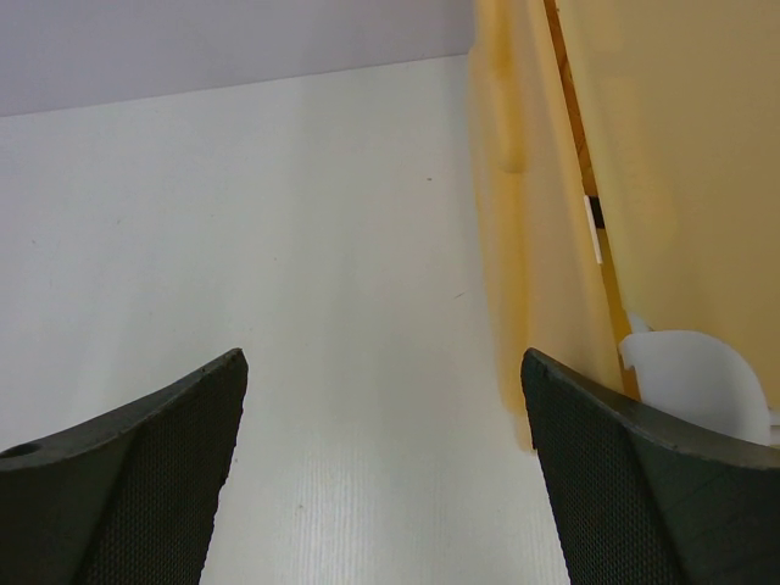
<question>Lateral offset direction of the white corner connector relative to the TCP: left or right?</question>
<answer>Right.</answer>
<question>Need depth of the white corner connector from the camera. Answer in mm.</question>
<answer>~96 millimeters.</answer>
